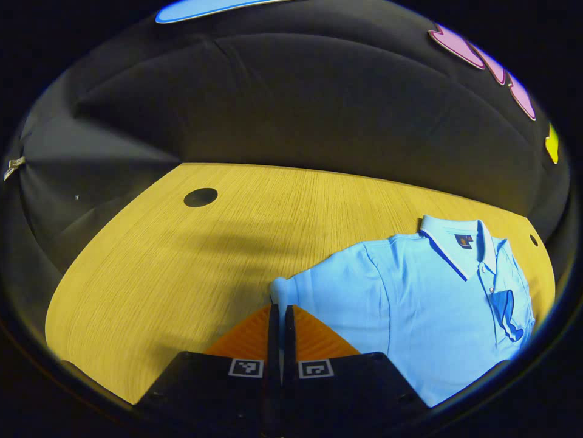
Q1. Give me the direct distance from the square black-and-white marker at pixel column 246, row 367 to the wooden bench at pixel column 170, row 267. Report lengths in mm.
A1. 171 millimeters

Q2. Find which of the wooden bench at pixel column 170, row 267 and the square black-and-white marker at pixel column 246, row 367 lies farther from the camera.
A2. The wooden bench

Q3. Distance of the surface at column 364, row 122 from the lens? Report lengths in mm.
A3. 242 millimeters

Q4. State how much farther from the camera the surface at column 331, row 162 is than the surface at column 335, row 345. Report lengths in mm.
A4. 236 millimeters

